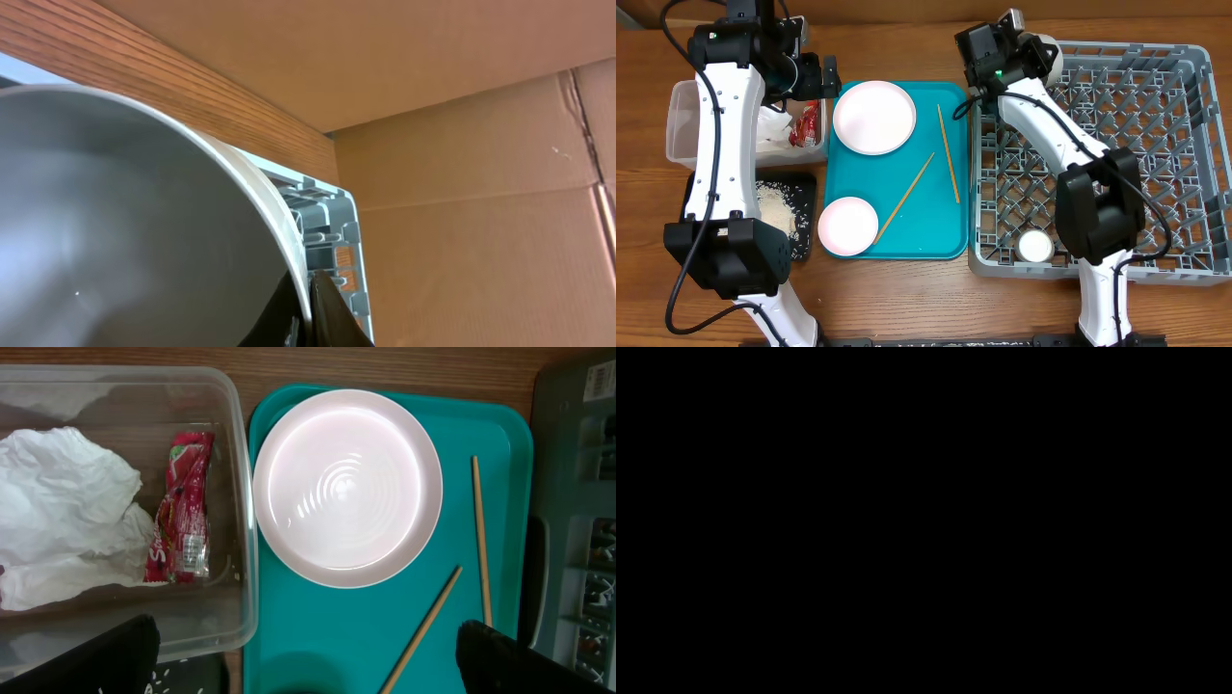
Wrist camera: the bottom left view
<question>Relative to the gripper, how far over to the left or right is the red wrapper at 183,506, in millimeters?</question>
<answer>107 millimeters left.</answer>
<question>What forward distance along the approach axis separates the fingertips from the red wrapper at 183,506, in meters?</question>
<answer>0.174 meters.</answer>
